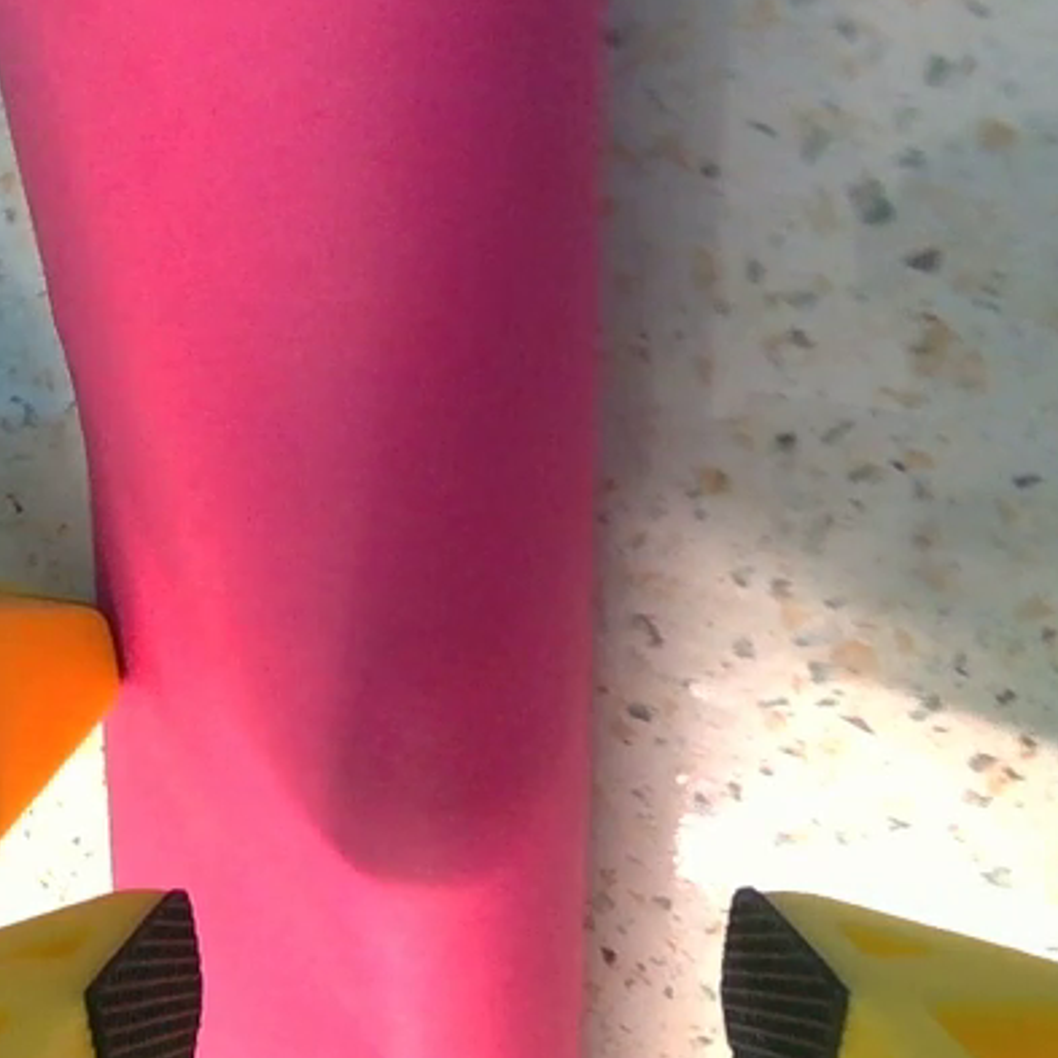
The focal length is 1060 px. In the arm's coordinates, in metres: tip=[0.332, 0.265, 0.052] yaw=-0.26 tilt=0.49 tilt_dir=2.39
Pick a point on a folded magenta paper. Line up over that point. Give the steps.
Folded magenta paper: at (335, 380)
Where the gripper would land: (569, 800)
Offset right in the image: about -0.022 m
Offset up in the image: about 0.047 m
Image right, in the arm's axes = (cos(yaw), sin(yaw)) = (cos(-0.26), sin(-0.26)) = (0.966, -0.257)
Image up, in the arm's axes = (-sin(yaw), cos(yaw)) = (0.257, 0.966)
Move = offset right * image right + offset up * image up = -0.022 * (0.966, -0.257) + 0.047 * (0.257, 0.966) = (-0.009, 0.051) m
Goal = tip + move = (0.332, 0.265) + (-0.009, 0.051) = (0.323, 0.316) m
Length of the move = sqrt((-0.009)^2 + 0.051^2) = 0.052 m
Lined up before the move (within 0.02 m)? 0.052 >= 0.02, so no
